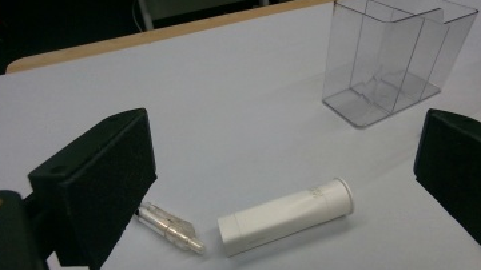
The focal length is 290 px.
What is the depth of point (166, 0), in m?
1.664
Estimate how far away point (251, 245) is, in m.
0.185
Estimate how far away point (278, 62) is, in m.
0.380
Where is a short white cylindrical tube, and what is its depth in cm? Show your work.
Position in the image: (285, 215)
Endpoints: (222, 238), (350, 195)
Apparent size = sqrt((350 - 222)^2 + (238 - 195)^2) = 135 px
Actual size ≈ 8.7 cm
Depth = focal length * actual size / apparent size = 290 * 8.7 / 135 = 18.7 cm
